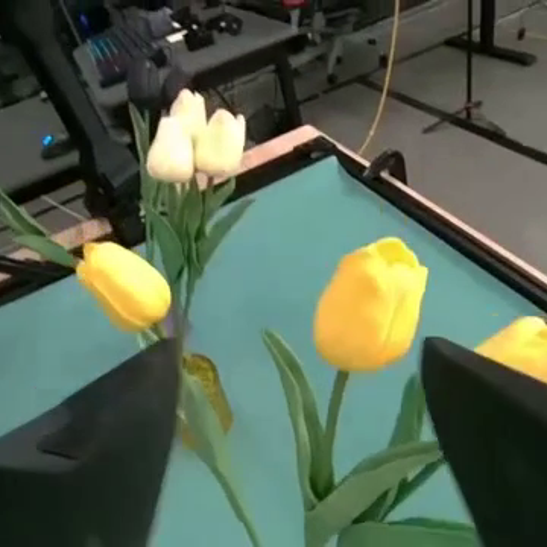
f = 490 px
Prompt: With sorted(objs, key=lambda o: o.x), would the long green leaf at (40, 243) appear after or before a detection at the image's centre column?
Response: before

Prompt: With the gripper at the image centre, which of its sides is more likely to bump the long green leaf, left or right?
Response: left

